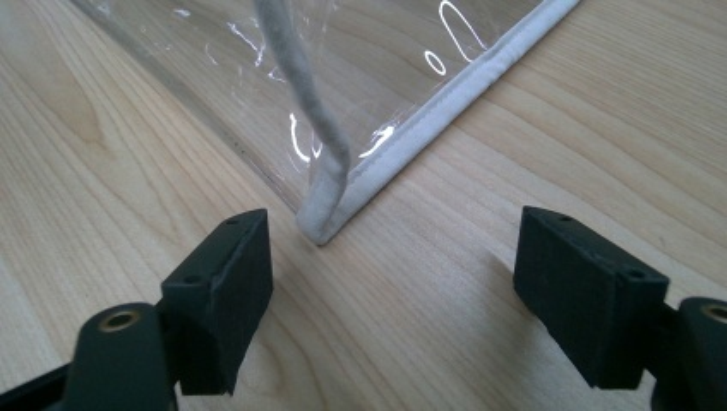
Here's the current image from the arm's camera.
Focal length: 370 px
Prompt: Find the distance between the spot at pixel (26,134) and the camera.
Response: The camera is 132 mm from the spot at pixel (26,134).

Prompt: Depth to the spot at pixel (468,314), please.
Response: It's 101 mm away.

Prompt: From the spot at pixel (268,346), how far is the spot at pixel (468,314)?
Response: About 54 mm apart.

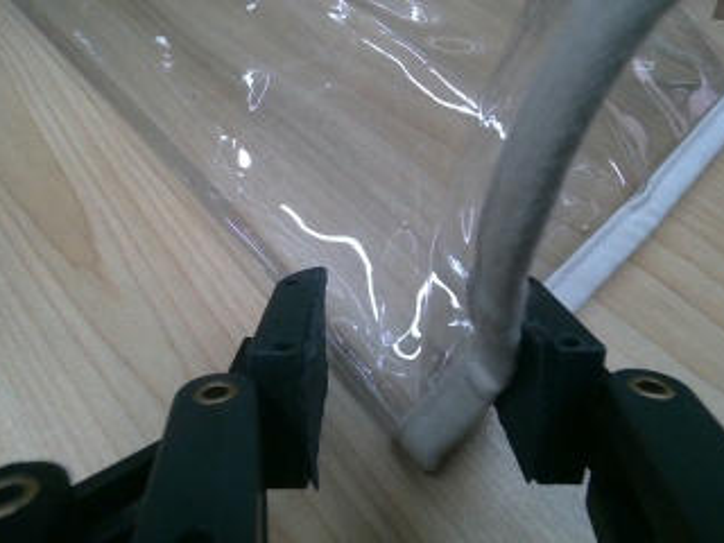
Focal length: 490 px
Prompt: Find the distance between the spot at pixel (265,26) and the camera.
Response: The camera is 179 mm from the spot at pixel (265,26).

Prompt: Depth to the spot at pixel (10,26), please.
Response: It's 164 mm away.

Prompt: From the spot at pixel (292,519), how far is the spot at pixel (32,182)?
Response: About 109 mm apart.

